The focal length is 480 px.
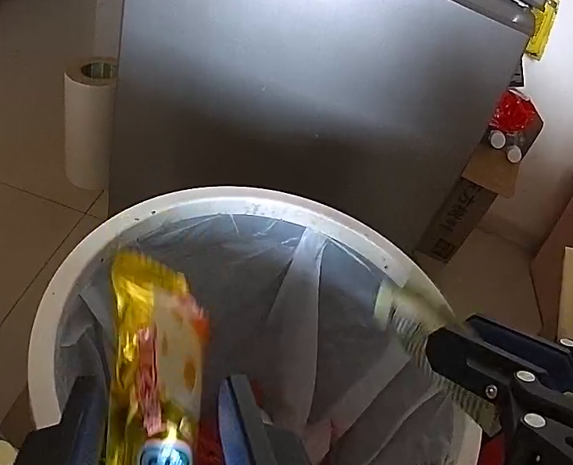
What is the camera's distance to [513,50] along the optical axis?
478 mm

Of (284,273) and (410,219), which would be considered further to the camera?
(410,219)

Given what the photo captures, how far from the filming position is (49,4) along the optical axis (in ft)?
5.445

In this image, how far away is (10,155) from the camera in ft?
3.082

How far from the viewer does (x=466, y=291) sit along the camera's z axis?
105.0 cm

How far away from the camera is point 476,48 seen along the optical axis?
0.486 m

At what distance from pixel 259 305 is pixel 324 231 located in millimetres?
78

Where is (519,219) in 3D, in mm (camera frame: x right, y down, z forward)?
(645, -42, 1208)

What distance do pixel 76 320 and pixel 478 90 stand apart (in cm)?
49.2

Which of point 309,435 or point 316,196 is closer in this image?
point 309,435

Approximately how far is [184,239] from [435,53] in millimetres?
373

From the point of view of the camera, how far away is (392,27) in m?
0.490

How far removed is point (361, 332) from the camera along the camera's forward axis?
0.334 meters

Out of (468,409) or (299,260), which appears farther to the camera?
(299,260)

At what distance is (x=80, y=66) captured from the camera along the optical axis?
813 millimetres

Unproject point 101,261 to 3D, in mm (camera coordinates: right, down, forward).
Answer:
(-100, 15, 246)

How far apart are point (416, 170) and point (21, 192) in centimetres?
75.2

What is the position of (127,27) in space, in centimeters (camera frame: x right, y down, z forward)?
(-19.0, -26.8, 55.4)

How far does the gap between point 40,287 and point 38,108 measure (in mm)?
603

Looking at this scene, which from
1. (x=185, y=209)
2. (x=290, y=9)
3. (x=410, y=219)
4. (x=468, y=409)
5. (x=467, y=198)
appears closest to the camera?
(x=468, y=409)

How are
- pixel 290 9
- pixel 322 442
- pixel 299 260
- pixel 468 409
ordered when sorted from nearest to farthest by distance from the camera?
pixel 468 409, pixel 299 260, pixel 322 442, pixel 290 9

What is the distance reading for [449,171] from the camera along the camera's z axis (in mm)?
592

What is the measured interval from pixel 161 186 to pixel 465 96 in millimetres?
454
